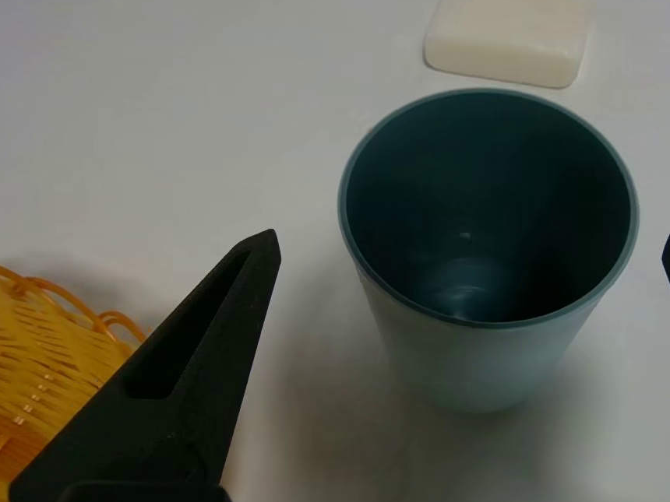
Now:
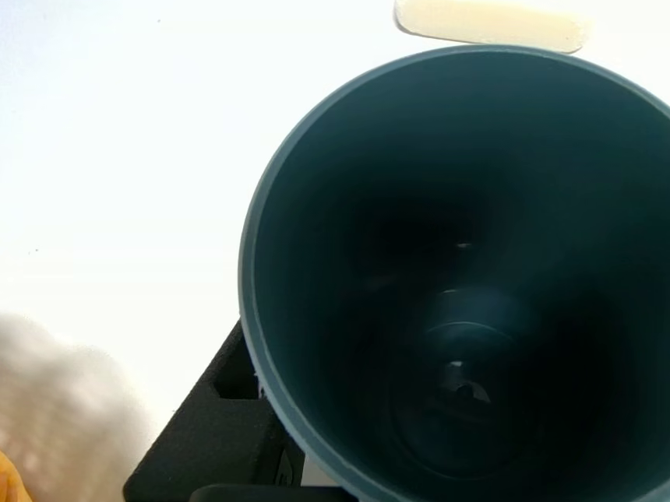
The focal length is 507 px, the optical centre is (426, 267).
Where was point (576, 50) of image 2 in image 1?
[567, 85]
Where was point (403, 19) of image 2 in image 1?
[428, 57]
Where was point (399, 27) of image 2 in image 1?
[424, 62]
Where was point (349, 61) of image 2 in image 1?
[385, 88]
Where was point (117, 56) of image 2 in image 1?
[195, 79]
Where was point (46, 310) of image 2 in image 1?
[147, 274]
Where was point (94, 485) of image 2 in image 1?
hidden
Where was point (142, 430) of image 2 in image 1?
hidden
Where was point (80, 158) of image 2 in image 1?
[169, 158]
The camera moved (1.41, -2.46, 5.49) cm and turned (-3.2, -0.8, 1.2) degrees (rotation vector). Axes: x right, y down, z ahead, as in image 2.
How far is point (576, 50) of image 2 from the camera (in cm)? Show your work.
Match in image 1: (567, 85)
Lens distortion: small
Corrected for the turn = (567, 85) rotated by (3.2, 0.8, -1.2) degrees = (574, 48)
Shift in x = 574 - 576 = -2 px, too small to triangulate
Depth ~ 22.9 cm
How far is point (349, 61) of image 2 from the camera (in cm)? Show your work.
Match in image 1: (385, 88)
Lens distortion: small
Corrected for the turn = (385, 88) rotated by (3.2, 0.8, -1.2) degrees = (387, 57)
Shift in x = 387 - 349 = 38 px
Pixels from centre = 387 - 426 = -39 px
Depth = (focal length * move right - pixels from centre * move ahead) / shift = (507 * 1.41 - (-39) * 5.49) / 38 = (714.87 - (-214.11)) / 38 = 928.98 / 38 = 24.4 cm
